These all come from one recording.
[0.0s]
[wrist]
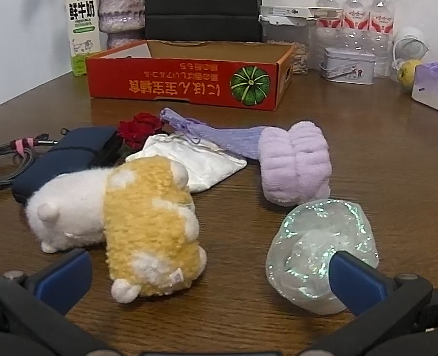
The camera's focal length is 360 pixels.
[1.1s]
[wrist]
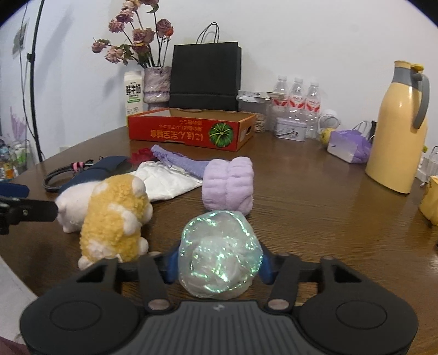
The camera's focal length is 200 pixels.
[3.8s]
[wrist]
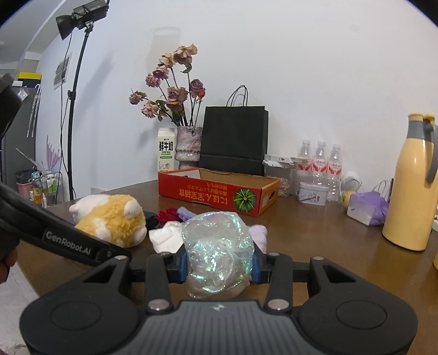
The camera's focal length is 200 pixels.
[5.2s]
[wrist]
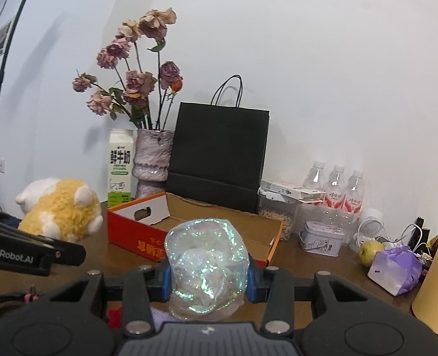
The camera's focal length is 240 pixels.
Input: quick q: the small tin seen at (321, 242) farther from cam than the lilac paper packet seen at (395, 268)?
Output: Yep
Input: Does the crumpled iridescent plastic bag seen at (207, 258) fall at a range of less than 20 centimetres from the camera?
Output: Yep
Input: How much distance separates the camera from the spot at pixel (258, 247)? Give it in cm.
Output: 54.5
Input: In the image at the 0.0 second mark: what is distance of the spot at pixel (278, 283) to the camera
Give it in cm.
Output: 18.4
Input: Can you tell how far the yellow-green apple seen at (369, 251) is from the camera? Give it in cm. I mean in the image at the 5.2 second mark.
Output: 46.9
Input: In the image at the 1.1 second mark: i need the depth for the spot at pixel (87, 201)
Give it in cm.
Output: 17.4
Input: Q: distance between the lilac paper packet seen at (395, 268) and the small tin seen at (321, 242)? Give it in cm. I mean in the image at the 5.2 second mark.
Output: 20.5
